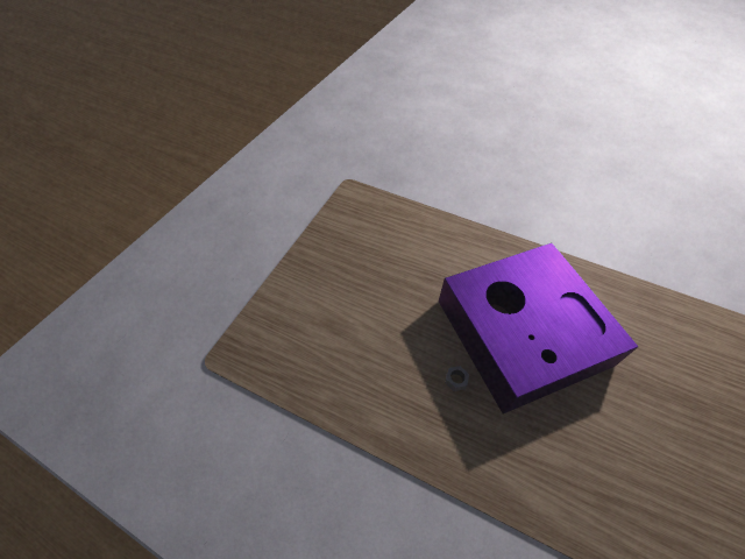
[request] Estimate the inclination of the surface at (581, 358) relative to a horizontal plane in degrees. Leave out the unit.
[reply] 0
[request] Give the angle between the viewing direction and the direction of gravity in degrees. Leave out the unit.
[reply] 35
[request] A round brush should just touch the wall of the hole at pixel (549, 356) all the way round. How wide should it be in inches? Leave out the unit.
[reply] 0.4
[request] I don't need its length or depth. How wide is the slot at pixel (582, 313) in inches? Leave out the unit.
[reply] 0.9
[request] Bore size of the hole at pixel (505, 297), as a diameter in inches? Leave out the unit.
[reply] 1.2
